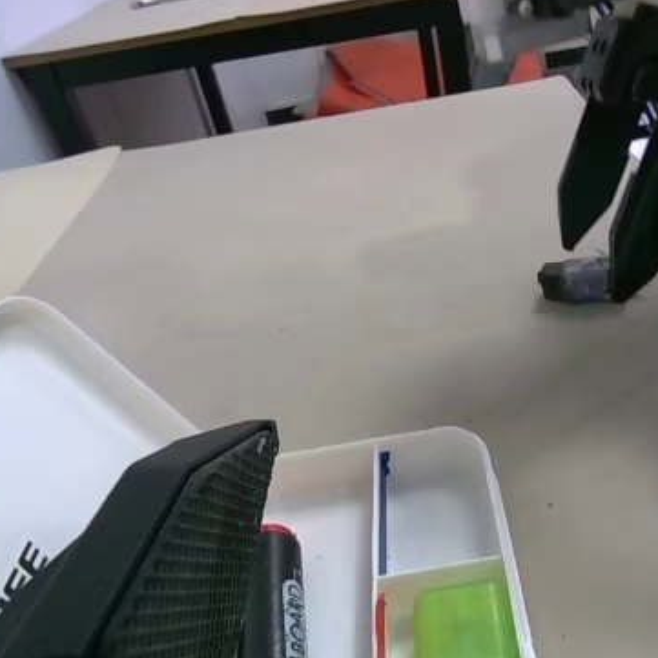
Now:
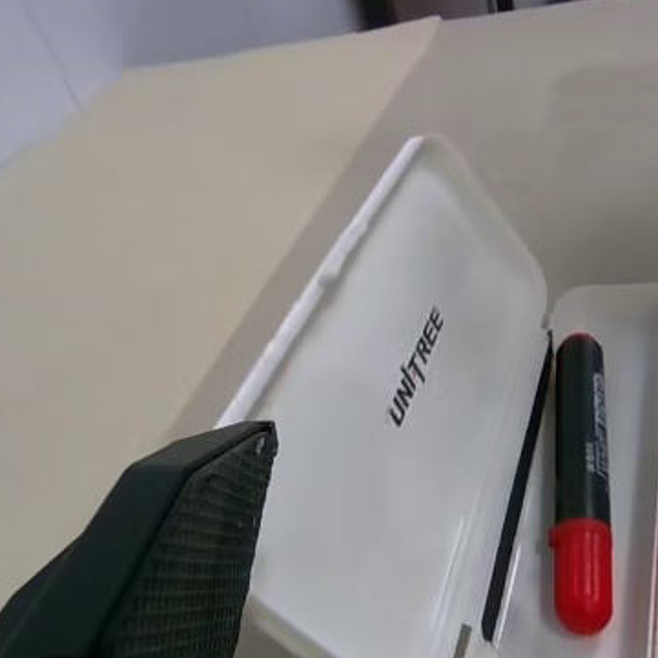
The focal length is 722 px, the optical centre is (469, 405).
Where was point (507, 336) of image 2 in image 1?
hidden
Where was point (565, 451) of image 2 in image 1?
out of view
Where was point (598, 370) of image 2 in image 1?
[292, 575]
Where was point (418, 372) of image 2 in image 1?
hidden
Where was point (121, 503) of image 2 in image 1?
on the gripper
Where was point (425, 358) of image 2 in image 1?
hidden
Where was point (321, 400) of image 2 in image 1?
out of view
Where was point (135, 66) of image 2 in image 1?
out of view
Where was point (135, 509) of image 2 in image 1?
on the gripper
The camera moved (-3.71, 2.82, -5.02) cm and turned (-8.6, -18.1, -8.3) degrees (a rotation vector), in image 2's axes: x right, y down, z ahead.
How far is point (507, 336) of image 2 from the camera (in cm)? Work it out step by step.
Match in image 1: hidden, so can't triangulate
Estimated depth ~ 28.2 cm
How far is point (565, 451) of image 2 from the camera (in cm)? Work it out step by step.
Match in image 1: out of view, so can't triangulate
Estimated depth ~ 24.5 cm
